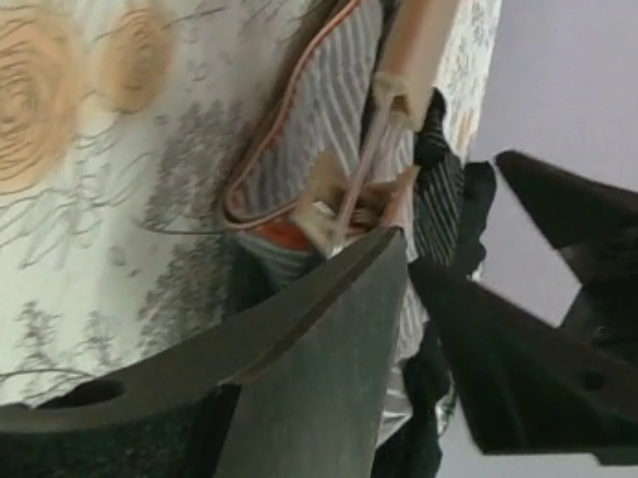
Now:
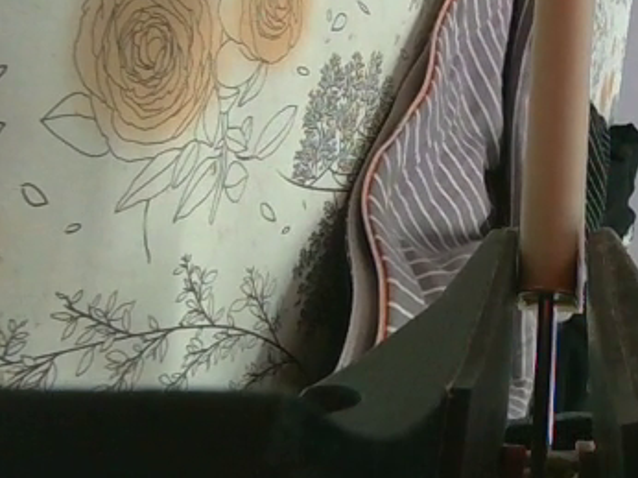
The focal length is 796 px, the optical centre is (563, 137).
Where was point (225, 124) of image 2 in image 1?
[81, 173]
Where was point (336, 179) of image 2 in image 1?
[188, 223]
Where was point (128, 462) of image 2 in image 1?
on the gripper
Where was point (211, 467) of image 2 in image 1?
on the gripper
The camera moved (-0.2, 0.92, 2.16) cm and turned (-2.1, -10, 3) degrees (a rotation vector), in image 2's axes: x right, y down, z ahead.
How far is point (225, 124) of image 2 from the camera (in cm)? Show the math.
Same point in image 1: (81, 173)
Lens distortion: small
With the camera's turn undone = (81, 173) rotated by (2.1, 10, -3) degrees = (256, 162)
Parallax in y = 162 - 124 = 38 px
Pixels from centre = 162 - 137 = 25 px
Depth = (focal length * move down - pixels from centre * move ahead) / parallax = (796 * 0.92 - 25 * 2.16) / 38 = (732.32 - 54) / 38 = 678.32 / 38 = 17.9 cm
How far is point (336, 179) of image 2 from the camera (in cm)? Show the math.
Same point in image 1: (188, 223)
Lens distortion: small
With the camera's turn undone = (188, 223) rotated by (2.1, 10, -3) degrees = (351, 204)
Parallax in y = 204 - 179 = 25 px
Pixels from centre = 204 - 137 = 67 px
Depth = (focal length * move down - pixels from centre * move ahead) / parallax = (796 * 0.92 - 67 * 2.16) / 25 = (732.32 - 144.72) / 25 = 587.6 / 25 = 23.5 cm
